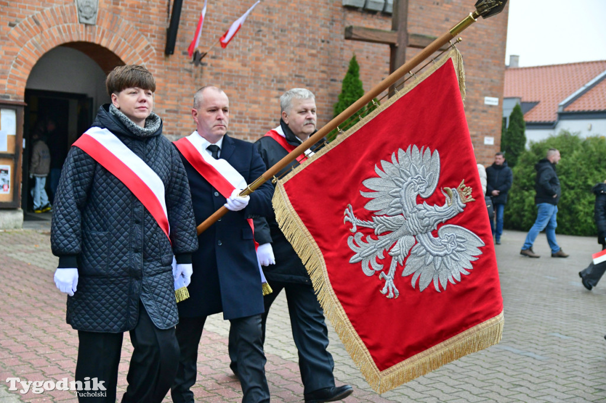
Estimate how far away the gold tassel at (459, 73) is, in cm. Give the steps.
Opposite edges: (453, 47), (465, 98)
Real span ≈ 27.3 cm
Span in the image = √((465 − 453)² + (98 − 47)²) = 52 px
Focal length ≈ 640 px
Distance from the camera = focal length × real span ÷ span in the image = 640 × 27.3 ÷ 52 = 336.0 cm
